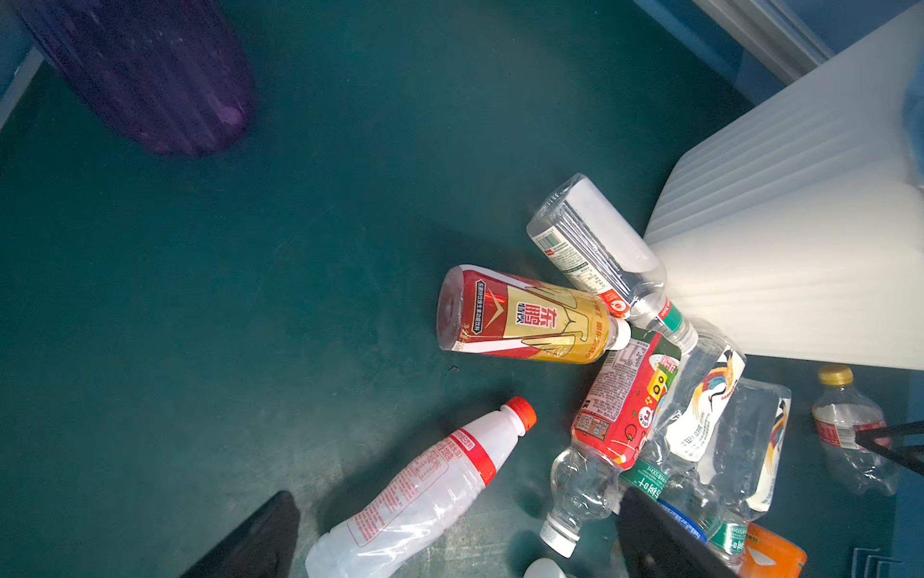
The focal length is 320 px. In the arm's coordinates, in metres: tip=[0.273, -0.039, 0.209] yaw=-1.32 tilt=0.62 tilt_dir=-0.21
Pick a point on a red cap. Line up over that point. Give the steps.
Red cap: pixel (518, 404)
Spot straight below the gripper: (383, 391)
Error right in the image ≈ 0.117 m
Error up in the image ≈ -0.014 m
Image right, in the arm's axes = (cos(yaw), sin(yaw)) = (cos(-1.32), sin(-1.32)) = (0.248, -0.969)
Image up, in the arm's axes = (-sin(yaw), cos(yaw)) = (0.969, 0.248)
Move = error right * image right + error up * image up = 0.117 * (0.248, -0.969) + (-0.014) * (0.969, 0.248) = (0.015, -0.117) m
Target = tip + move = (0.273, -0.039) + (0.015, -0.117) = (0.288, -0.156) m
Length of the move = sqrt(0.015^2 + (-0.117)^2) = 0.118 m
Lined up before the move (within 0.02 m)? 0.118 >= 0.02, so no
